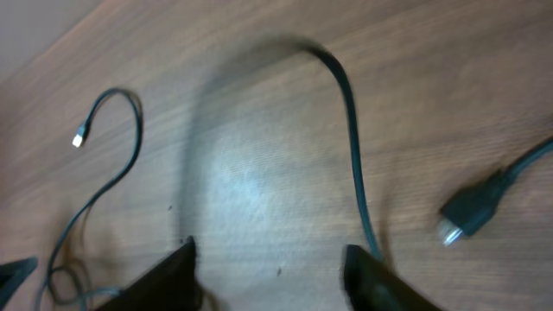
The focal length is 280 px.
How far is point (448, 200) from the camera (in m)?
0.172
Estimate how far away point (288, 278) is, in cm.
21.8
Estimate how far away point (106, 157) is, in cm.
36.6
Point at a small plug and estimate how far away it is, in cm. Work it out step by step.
Pixel: (469, 210)
Opposite edges: (440, 235), (507, 175)
Size in pixels = sqrt((507 - 440)^2 + (235 - 175)^2) = 90 px
Actual size ≈ 5.1 cm
Distance = focal length * actual size / size in pixels = 280 * 5.1 / 90 = 15.9 cm
